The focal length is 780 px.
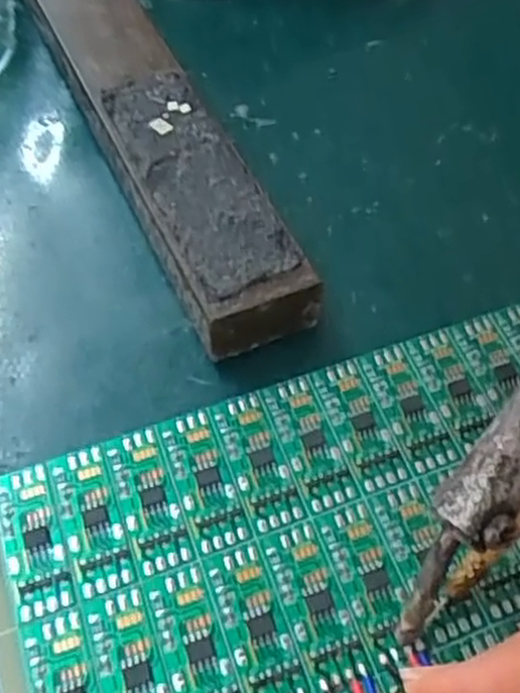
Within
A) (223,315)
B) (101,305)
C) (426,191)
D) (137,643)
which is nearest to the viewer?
(137,643)

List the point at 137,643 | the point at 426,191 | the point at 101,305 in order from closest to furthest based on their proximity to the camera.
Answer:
the point at 137,643
the point at 101,305
the point at 426,191

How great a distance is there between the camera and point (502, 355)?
181 millimetres

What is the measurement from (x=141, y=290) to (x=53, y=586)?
0.077 metres

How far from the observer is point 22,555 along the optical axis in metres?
0.158

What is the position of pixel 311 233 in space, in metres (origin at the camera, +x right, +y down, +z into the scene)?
(0.014, -0.030, 0.208)

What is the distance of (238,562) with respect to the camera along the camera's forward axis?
15.6 cm

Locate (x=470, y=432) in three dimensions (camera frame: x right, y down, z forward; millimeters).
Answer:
(47, 19, 171)

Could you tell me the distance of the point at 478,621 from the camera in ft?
0.487

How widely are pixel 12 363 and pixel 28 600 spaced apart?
58mm

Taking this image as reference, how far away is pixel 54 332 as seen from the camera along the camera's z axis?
0.191 metres

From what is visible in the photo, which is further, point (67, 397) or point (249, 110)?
point (249, 110)

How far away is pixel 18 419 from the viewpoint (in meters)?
0.179

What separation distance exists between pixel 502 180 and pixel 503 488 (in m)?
0.118

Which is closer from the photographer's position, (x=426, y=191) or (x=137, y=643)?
(x=137, y=643)

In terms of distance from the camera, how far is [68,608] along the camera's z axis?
6.00 inches

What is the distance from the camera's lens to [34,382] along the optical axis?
0.605ft

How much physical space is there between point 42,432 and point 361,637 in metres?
0.082

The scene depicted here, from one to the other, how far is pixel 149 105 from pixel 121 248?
0.040m

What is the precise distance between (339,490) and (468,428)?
3.3 centimetres

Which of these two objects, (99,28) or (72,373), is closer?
(72,373)

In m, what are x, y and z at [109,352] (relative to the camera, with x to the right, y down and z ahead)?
(-0.036, 0.001, 0.187)

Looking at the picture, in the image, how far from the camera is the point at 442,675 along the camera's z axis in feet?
0.414
